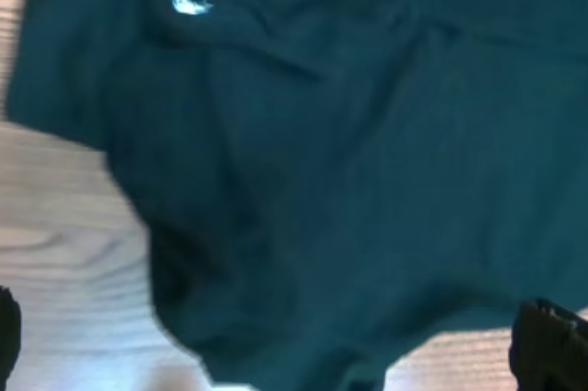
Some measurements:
In the photo, is the small white logo at x=190, y=7 right or left of the garment at x=417, y=85? -> left
To get to the small white logo at x=190, y=7, does the garment at x=417, y=85 need to travel up or down in the frame? -> up
